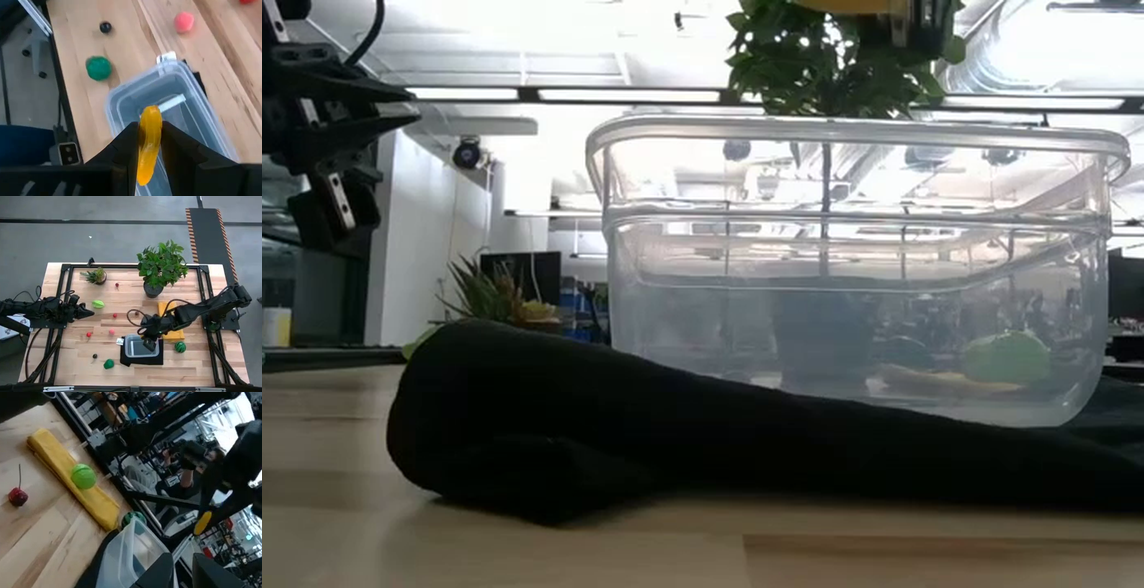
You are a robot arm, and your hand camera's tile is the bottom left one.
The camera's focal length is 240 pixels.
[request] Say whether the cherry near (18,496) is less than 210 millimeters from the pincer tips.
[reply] no
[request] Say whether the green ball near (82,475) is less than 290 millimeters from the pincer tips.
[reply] no
